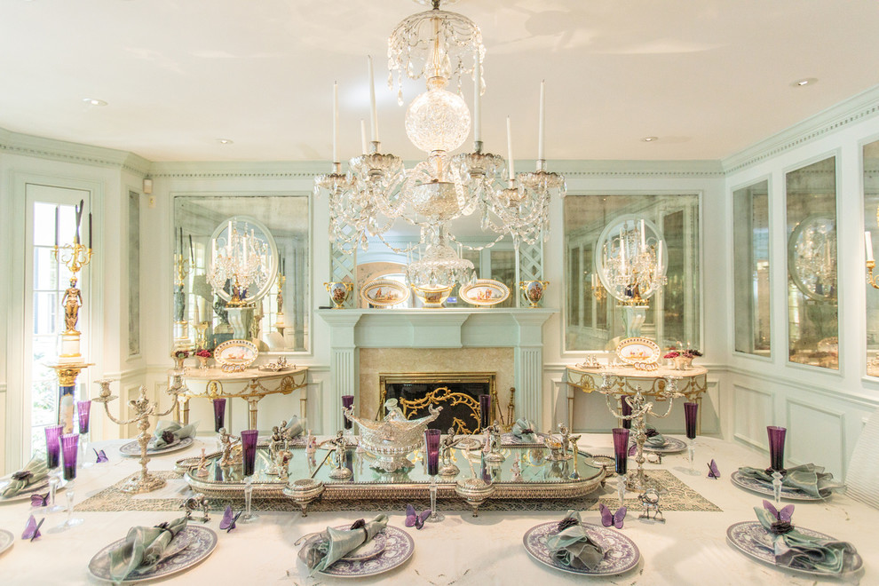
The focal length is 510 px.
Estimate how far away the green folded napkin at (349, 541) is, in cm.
121.8
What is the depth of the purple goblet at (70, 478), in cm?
154.4
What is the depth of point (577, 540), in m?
1.202
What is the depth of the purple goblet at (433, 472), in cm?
148.1
